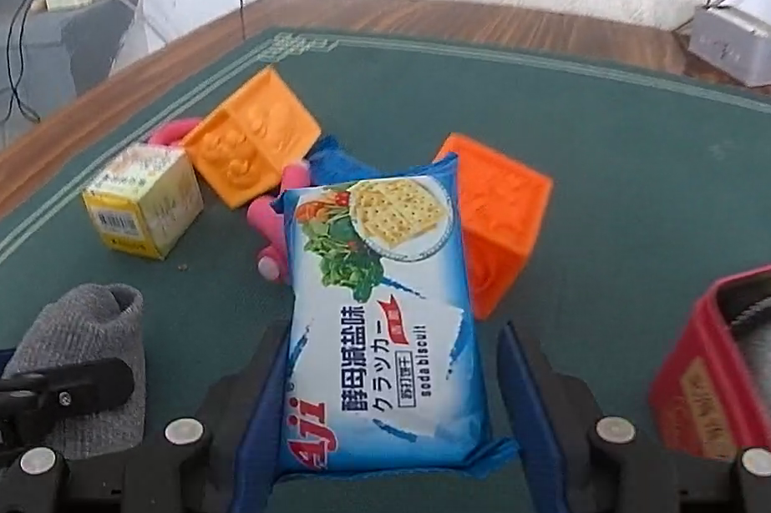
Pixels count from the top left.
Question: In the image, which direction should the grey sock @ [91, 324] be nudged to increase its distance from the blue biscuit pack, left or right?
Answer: Left

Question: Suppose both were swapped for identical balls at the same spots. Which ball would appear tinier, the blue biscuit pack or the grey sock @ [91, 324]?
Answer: The grey sock

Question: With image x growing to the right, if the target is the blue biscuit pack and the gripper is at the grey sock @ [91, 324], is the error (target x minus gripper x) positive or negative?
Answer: Positive

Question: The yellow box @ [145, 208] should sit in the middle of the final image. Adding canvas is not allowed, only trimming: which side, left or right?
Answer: Right

